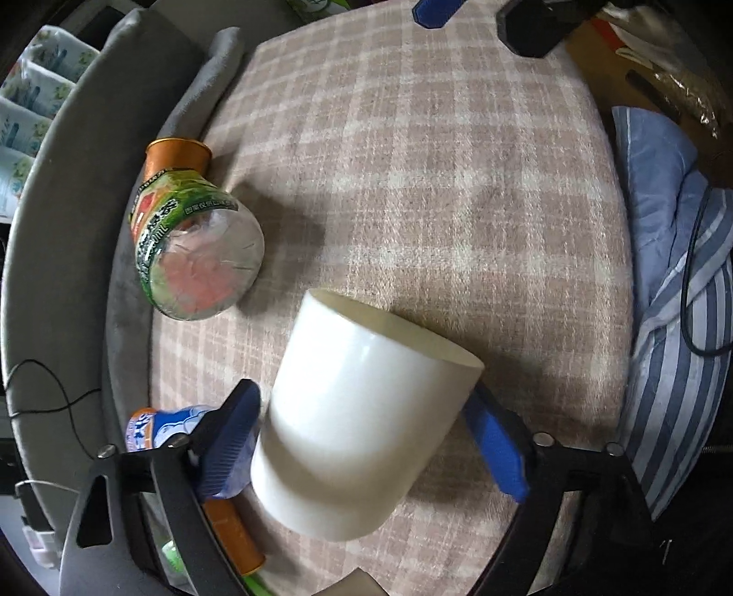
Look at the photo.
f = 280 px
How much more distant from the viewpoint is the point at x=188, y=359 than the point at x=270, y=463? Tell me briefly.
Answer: The gap is 12.9 centimeters.
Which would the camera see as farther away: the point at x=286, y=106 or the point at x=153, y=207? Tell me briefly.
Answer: My answer is the point at x=286, y=106.
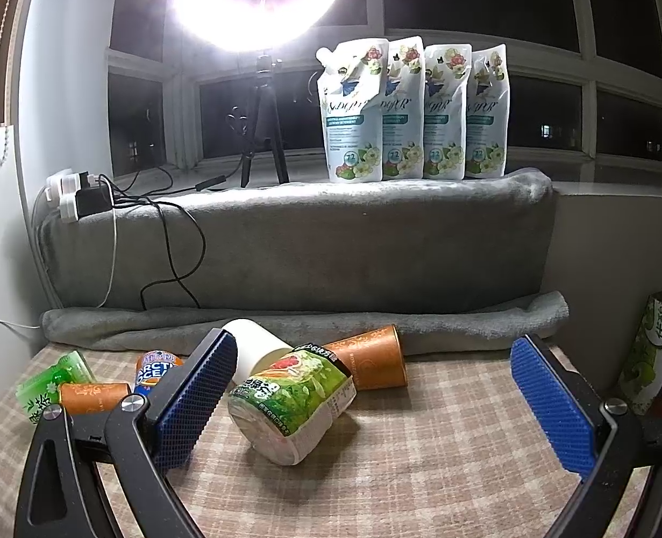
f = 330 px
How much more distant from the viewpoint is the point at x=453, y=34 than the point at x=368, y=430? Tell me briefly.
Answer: The gap is 59.8 centimeters.
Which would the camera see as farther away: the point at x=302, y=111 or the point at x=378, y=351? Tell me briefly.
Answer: My answer is the point at x=302, y=111.
